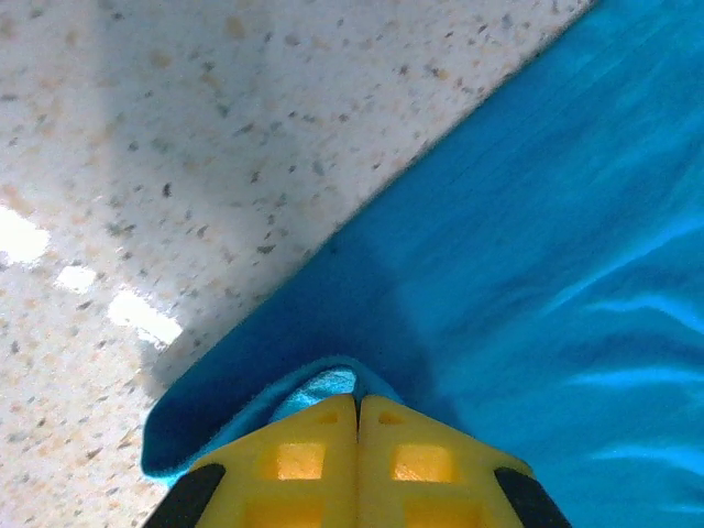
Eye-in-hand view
Q: If you measured straight from the spot at column 549, row 155 to the spot at column 187, row 303 with a ruler, what would you get (mm)?
A: Straight-line distance, the spot at column 549, row 155 to the spot at column 187, row 303: 113 millimetres.
Q: Who's closer to the camera, the spot at column 549, row 155 or the spot at column 267, row 83?
A: Of the two, the spot at column 549, row 155 and the spot at column 267, row 83, the one nearest the camera is the spot at column 267, row 83.
Q: i need the depth for the spot at column 187, row 303
Answer in mm.
A: Relative to the camera, the spot at column 187, row 303 sits at a depth of 115 millimetres.
